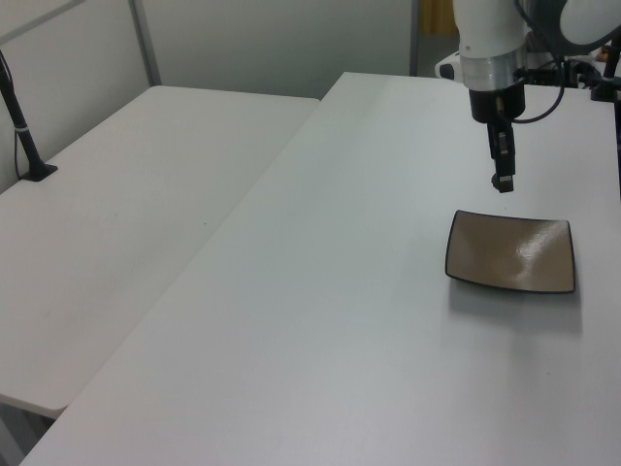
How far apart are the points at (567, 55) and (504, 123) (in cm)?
14.5
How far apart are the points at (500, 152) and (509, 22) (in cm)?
17.7
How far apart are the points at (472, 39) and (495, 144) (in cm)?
16.0
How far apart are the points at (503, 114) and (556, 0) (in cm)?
19.2
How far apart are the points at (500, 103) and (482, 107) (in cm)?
2.4
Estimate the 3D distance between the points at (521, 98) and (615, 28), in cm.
17.1
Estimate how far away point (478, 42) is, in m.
0.779
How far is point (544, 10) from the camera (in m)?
0.678
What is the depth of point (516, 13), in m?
0.758
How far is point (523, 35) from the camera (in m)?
0.785
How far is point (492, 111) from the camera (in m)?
0.834
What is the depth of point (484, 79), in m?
0.803
